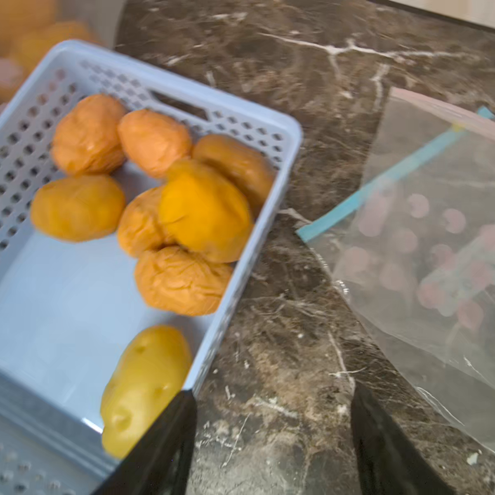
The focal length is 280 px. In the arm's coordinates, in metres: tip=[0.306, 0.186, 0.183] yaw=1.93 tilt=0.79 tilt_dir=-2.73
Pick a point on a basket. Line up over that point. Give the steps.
Basket: at (13, 313)
Spot straight below the gripper: (281, 367)
Offset right in the image ≈ -0.268 m
Offset up in the image ≈ 0.042 m
Image right, in the arm's axes = (cos(yaw), sin(yaw)) = (cos(1.93), sin(1.93)) = (-0.352, 0.936)
Image up, in the arm's axes = (-sin(yaw), cos(yaw)) = (-0.936, -0.352)
Move = offset right × image right + offset up × image up = -0.268 × (-0.352, 0.936) + 0.042 × (-0.936, -0.352) = (0.055, -0.266) m
Goal = tip + move = (0.306, 0.186) + (0.055, -0.266) = (0.361, -0.080) m
Distance to move = √(0.055² + (-0.266)²) = 0.272 m
Lined up already (within 0.02 m)? 0.272 ≥ 0.02, so no
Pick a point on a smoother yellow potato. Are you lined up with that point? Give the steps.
Smoother yellow potato: at (145, 384)
Spot straight below the gripper: (281, 367)
Offset right in the image ≈ -0.102 m
Offset up in the image ≈ -0.010 m
Image right, in the arm's axes = (cos(yaw), sin(yaw)) = (cos(1.93), sin(1.93)) = (-0.352, 0.936)
Image up, in the arm's axes = (-sin(yaw), cos(yaw)) = (-0.936, -0.352)
Move = offset right × image right + offset up × image up = -0.102 × (-0.352, 0.936) + (-0.010) × (-0.936, -0.352) = (0.045, -0.092) m
Goal = tip + move = (0.306, 0.186) + (0.045, -0.092) = (0.351, 0.094) m
Distance to move = √(0.045² + (-0.092)²) = 0.102 m
Lined up (within 0.02 m)? 0.102 ≥ 0.02, so no
